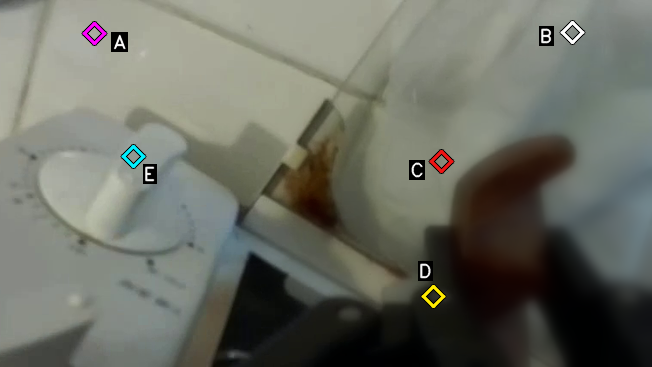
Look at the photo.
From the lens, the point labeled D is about 4.9 inches away.
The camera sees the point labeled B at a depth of 7.5 inches.
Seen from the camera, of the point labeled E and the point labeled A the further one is the point labeled A.
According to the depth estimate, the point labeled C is 8.7 inches from the camera.
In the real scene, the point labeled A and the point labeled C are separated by 5.0 inches, point to point.
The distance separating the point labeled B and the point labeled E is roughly 5.3 inches.
